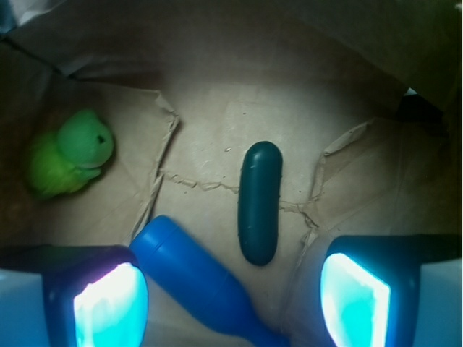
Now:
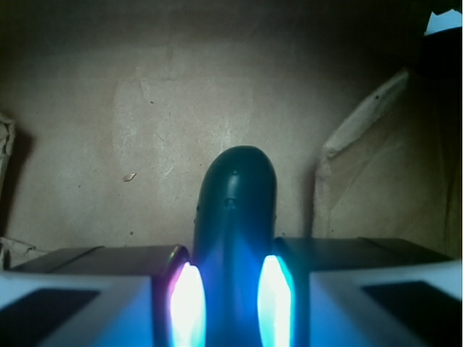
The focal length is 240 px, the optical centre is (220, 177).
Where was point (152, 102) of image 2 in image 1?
[244, 113]
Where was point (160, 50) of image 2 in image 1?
[252, 87]
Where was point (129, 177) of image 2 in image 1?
[227, 149]
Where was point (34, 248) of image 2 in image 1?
[177, 175]
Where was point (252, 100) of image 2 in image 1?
[296, 120]
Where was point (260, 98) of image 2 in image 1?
[300, 119]
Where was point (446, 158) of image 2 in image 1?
[401, 168]
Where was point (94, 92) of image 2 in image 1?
[216, 104]
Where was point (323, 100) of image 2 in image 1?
[334, 125]
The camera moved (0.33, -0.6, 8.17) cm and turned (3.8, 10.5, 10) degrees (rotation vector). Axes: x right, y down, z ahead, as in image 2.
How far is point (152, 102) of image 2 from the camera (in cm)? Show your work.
Same point in image 1: (244, 113)
Lens distortion: small
Corrected for the turn = (244, 113) rotated by (-3.8, -10.5, -10) degrees = (190, 130)
Disparity in x = 190 − 152 = 38 px
Pixels from centre = 190 − 220 = -30 px
Depth = (focal length × move right − pixels from centre × move ahead) / disparity = (240 × 0.33 − (-30) × 8.17) / 38 = (79.2 − (-245.1)) / 38 = 324.3 / 38 = 8.5 cm
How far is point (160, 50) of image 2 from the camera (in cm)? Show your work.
Same point in image 1: (252, 87)
Lens distortion: small
Corrected for the turn = (252, 87) rotated by (-3.8, -10.5, -10) degrees = (193, 105)
Disparity in y = 105 − 50 = 55 px
Pixels from centre = 105 − 177 = -72 px
Depth = (focal length × move down − pixels from centre × move ahead) / disparity = (240 × (-0.6) − (-72) × 8.17) / 55 = (-144 − (-588.24)) / 55 = 444.24 / 55 = 8.1 cm
